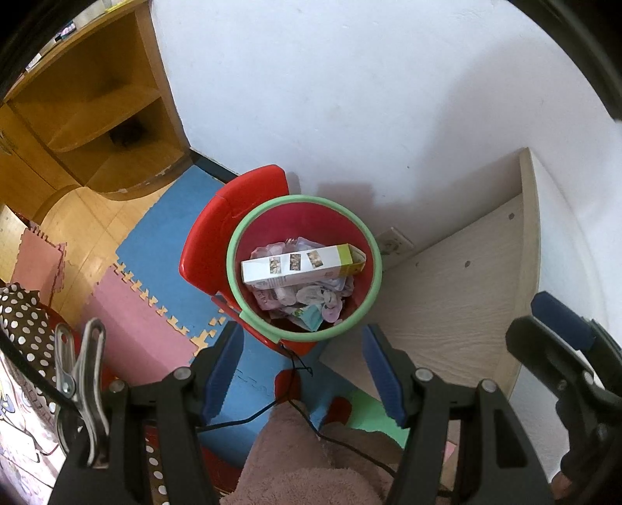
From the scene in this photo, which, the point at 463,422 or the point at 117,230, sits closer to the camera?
the point at 463,422

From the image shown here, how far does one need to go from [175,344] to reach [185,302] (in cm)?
16.3

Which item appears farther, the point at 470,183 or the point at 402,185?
the point at 402,185

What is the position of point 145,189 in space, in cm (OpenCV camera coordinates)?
(-64.1, -30.6, 78.9)

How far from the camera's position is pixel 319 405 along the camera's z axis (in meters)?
0.767

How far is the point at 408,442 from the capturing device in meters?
0.053

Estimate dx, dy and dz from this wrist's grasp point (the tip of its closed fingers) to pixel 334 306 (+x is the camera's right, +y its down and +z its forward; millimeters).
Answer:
(64, 48, 332)

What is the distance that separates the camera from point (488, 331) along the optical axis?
19.7cm

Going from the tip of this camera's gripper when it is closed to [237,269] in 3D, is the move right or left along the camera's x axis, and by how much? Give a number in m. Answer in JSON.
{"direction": "left", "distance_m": 0.109}

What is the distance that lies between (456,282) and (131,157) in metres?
1.170

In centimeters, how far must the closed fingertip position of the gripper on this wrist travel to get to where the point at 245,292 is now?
29.2

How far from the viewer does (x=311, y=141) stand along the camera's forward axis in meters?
0.464

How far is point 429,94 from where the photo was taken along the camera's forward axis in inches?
9.27

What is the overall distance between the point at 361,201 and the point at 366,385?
40.5 cm

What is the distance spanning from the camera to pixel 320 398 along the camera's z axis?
77.5 cm

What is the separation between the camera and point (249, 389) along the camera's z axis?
0.748 metres

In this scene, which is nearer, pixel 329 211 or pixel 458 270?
pixel 458 270

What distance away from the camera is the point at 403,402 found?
7.0cm

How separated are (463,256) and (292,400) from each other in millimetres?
674

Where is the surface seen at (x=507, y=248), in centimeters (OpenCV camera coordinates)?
(27.1, -2.1, 22.8)

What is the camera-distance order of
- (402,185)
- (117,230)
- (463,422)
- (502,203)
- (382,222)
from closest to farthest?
(463,422) → (502,203) → (402,185) → (382,222) → (117,230)

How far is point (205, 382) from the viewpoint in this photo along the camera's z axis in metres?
0.073

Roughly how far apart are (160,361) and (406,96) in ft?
3.330

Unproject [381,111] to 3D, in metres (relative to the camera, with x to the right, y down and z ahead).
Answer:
(0.129, -0.247, 0.312)

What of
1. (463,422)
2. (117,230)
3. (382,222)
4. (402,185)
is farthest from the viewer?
(117,230)

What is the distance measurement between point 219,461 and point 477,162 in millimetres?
1144

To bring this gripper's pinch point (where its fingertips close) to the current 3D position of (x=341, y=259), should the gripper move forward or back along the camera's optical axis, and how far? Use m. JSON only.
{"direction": "forward", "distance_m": 0.277}
